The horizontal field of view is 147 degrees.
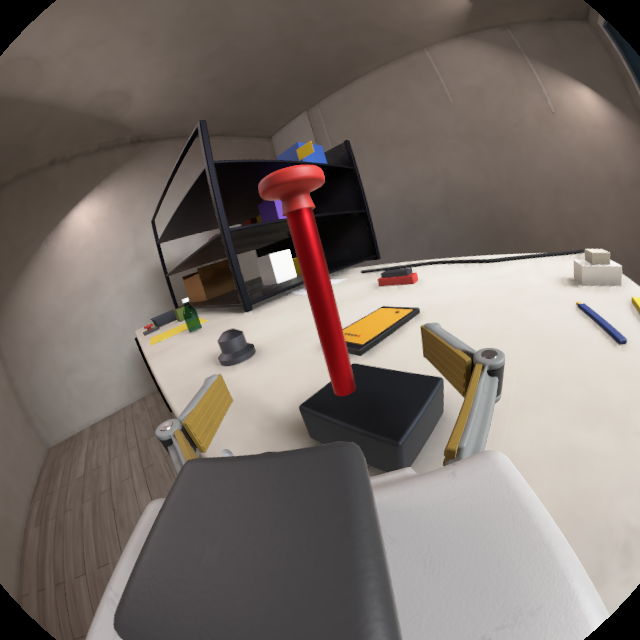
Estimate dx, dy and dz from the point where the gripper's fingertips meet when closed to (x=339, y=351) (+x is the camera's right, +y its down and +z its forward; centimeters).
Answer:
(1.2, -1.1, 0.2)

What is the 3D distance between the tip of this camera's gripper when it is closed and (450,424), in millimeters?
143

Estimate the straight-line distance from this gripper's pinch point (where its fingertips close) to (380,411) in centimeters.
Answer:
6.6

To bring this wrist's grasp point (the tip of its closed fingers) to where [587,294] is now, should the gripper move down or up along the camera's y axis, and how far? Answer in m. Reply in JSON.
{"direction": "up", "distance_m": 0.087}

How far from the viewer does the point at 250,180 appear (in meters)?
1.21

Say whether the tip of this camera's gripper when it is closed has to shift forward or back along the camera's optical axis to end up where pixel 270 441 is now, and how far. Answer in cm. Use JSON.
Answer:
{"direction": "forward", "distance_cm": 7.7}

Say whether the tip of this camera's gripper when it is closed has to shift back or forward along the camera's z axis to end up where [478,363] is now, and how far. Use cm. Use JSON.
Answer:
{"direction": "back", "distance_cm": 6.9}

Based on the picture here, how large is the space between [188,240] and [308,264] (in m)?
3.08

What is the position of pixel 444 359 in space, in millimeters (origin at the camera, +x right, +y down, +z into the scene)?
(72, 23, 130)

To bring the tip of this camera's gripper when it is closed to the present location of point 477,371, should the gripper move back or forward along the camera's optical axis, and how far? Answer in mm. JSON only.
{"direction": "back", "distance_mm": 75}

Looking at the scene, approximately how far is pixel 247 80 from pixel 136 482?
3611 mm

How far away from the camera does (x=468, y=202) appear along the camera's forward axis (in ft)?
6.47

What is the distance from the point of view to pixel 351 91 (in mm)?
2146

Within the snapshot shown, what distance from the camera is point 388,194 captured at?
2.53m

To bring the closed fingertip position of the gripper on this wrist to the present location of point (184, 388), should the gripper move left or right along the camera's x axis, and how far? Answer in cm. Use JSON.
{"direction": "left", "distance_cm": 26.6}

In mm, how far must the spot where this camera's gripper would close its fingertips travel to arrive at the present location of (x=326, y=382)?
180

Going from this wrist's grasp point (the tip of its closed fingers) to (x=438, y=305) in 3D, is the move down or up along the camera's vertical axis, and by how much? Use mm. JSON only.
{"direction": "up", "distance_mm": 65}

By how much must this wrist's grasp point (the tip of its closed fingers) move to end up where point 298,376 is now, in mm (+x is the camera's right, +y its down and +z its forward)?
(-34, 55, 208)

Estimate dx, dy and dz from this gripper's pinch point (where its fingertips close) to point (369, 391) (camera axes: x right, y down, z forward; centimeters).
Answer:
(4.4, 3.3, 5.0)

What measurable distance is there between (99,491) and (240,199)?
2278mm
